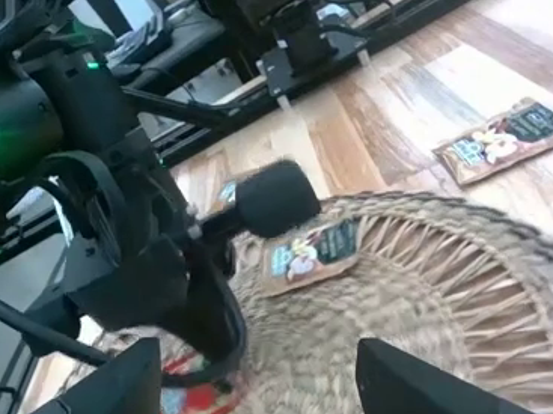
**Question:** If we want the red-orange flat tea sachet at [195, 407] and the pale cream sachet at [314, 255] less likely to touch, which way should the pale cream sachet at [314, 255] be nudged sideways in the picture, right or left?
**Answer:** right

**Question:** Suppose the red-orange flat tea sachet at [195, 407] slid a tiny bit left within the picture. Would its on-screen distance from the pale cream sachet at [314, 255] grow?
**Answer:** yes

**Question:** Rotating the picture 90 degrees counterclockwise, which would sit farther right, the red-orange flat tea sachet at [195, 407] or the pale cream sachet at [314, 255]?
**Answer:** the red-orange flat tea sachet

